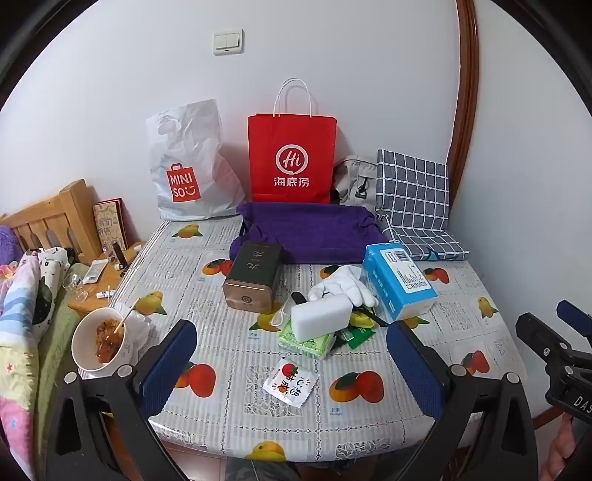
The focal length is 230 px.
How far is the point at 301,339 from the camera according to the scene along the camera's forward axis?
29.9 cm

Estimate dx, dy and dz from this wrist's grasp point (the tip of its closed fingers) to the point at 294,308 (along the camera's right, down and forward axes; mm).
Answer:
(3, 32, 161)

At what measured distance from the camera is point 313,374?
0.297 meters

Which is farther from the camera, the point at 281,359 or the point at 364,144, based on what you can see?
the point at 364,144

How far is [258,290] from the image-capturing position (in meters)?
0.347

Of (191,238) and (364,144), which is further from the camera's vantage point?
(364,144)

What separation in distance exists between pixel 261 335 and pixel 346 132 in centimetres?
62.6

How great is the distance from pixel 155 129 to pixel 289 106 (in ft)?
1.260

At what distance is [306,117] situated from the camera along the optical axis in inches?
19.42

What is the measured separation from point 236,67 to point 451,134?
0.771 meters

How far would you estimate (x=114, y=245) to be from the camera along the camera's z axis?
0.621 metres

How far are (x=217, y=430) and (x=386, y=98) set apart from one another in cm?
89.4

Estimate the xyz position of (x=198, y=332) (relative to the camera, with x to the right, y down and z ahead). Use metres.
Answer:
(-0.155, 0.125, 0.340)

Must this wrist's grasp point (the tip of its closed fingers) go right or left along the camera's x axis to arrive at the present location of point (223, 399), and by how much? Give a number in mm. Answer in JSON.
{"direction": "left", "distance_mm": 95}

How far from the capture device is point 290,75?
1.656 ft

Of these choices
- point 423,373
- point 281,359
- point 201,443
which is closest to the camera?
point 423,373

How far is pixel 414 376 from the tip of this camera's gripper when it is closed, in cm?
7.7

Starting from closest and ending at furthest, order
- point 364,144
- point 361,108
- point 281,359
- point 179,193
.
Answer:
point 281,359, point 179,193, point 361,108, point 364,144

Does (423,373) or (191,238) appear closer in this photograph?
(423,373)

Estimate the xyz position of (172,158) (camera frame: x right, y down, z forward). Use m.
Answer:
(-0.286, -0.235, 0.454)

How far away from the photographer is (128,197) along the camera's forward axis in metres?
0.700

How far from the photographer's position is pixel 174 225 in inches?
22.77

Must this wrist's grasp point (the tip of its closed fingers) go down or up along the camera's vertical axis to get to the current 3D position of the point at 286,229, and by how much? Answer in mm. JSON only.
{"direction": "up", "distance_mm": 105}

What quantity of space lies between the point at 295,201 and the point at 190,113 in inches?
14.73

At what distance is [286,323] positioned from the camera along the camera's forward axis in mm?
366

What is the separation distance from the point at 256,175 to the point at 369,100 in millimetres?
430

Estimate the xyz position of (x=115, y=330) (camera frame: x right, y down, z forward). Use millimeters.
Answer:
(-275, 115, 261)
